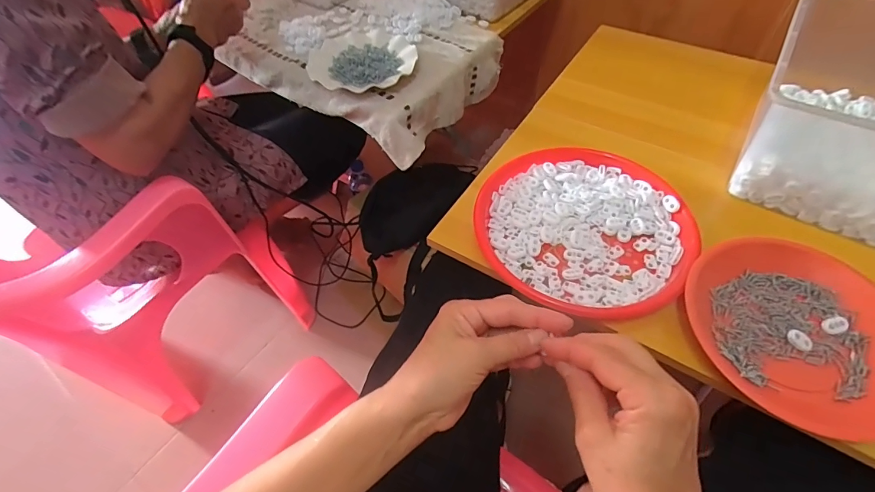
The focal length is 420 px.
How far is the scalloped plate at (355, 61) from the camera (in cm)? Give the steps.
Endpoints: (306, 68), (418, 56)
Physical size: about 19.7 cm
Size in pixels = sqrt((418 - 306)^2 + (68 - 56)^2) = 113 px
Distance = focal length * physical size / size in pixels = 420 * 19.7 / 113 = 73.2 cm
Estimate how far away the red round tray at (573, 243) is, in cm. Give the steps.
Endpoints: (475, 233), (700, 233)
Physical size: about 26.2 cm
Size in pixels = 700 - 475 = 225 px
Distance = focal length * physical size / size in pixels = 420 * 26.2 / 225 = 48.9 cm
